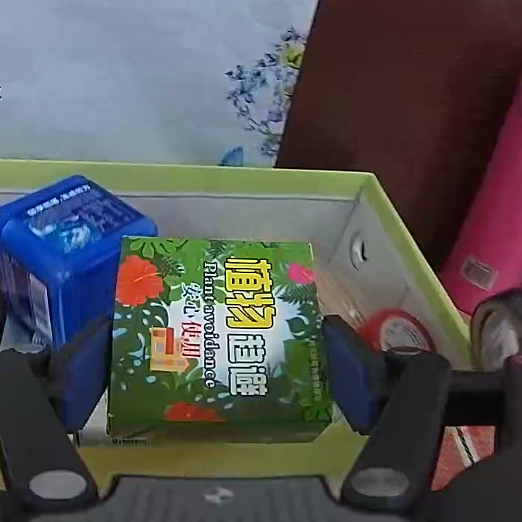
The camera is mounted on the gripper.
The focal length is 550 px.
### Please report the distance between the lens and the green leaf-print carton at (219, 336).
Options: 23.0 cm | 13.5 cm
13.5 cm

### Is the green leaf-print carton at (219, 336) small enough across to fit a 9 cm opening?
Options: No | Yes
Yes

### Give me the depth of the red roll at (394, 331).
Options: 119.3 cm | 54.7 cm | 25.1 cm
25.1 cm

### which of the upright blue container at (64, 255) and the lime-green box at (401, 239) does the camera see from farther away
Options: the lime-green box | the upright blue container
the lime-green box

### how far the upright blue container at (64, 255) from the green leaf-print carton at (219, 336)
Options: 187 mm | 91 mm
91 mm

